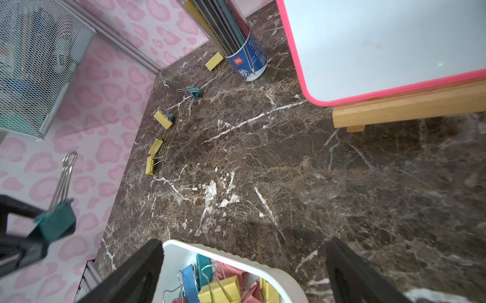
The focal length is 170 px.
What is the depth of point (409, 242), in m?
0.162
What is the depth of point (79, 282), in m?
0.564
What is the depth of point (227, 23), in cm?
26.8
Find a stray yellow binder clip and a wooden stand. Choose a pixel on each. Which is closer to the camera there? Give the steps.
Stray yellow binder clip: pixel (157, 143), depth ≈ 51.0 cm
Wooden stand: pixel (439, 103), depth ≈ 13.8 cm
Comparison: 13.8 < 51.0
Closer to the camera: wooden stand
